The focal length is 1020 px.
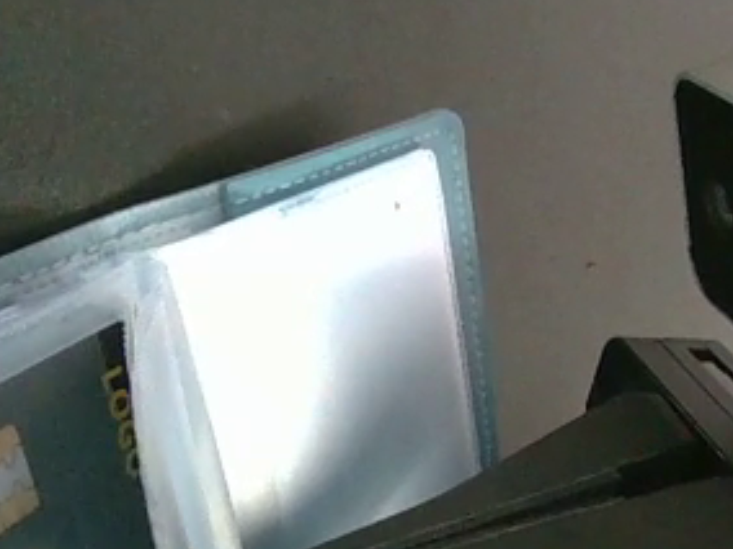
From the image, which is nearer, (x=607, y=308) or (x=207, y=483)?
(x=207, y=483)

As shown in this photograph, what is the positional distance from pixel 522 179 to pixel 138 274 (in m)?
0.141

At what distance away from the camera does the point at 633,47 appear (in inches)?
12.45

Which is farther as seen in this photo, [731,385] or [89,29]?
[731,385]

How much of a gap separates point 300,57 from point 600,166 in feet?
0.470

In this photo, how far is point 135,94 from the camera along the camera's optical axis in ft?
0.479

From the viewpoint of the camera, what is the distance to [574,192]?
28.1 centimetres

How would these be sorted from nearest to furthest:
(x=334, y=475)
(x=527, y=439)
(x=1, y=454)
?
1. (x=1, y=454)
2. (x=334, y=475)
3. (x=527, y=439)

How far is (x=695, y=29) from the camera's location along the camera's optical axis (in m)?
0.373

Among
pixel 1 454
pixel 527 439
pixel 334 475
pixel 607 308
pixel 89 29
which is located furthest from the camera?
pixel 607 308

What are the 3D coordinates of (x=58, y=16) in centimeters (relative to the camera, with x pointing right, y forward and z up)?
(-3.8, 13.5, 3.2)

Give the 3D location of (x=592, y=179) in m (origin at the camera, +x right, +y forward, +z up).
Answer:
(0.065, 0.292, 0.027)

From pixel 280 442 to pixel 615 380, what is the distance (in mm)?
68

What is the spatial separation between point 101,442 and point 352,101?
0.282 feet

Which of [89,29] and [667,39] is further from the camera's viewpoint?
[667,39]

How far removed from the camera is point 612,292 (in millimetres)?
313

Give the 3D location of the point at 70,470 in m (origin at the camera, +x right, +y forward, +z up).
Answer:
(-0.036, 0.125, -0.024)

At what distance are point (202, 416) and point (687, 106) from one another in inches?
3.36

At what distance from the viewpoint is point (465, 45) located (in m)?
0.225

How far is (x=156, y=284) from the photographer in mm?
133

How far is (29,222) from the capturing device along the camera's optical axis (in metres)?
0.131

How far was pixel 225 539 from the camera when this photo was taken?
0.144 m

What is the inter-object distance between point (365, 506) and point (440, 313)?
0.038 meters
